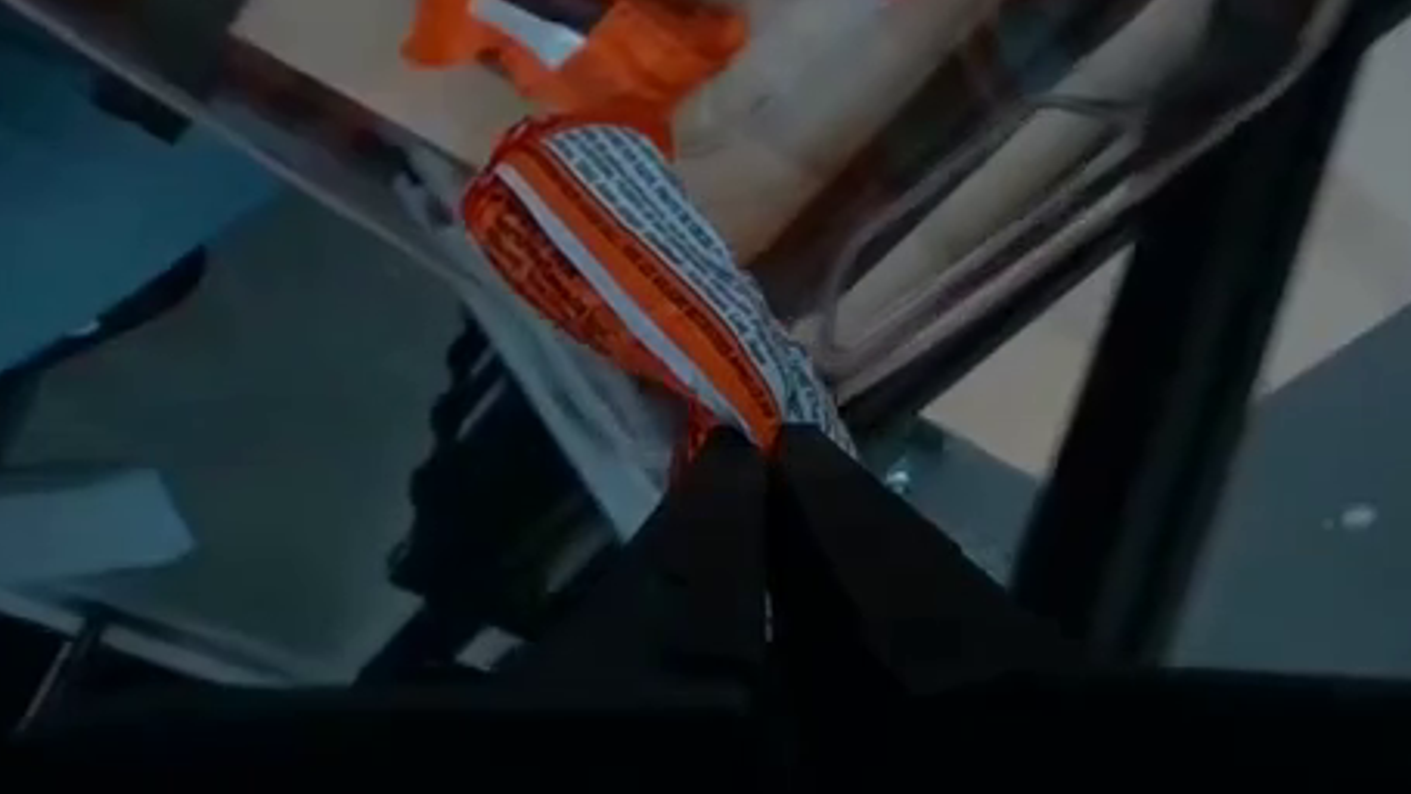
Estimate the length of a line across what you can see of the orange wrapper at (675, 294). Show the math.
Real size ≈ 1.9 cm
Endpoints: (596, 351), (730, 255)
Size in pixels = sqrt((730 - 596)^2 + (351 - 255)^2) = 165 px
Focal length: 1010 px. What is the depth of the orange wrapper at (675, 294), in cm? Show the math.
Depth = focal length * real size / size in pixels = 1010 * 1.9 / 165 = 11.6 cm
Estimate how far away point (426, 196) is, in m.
0.304
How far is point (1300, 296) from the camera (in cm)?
32.9
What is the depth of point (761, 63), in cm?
27.8
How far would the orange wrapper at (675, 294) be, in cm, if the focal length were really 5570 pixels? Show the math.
Depth = focal length * real size / size in pixels = 5570 * 1.9 / 165 = 64.1 cm
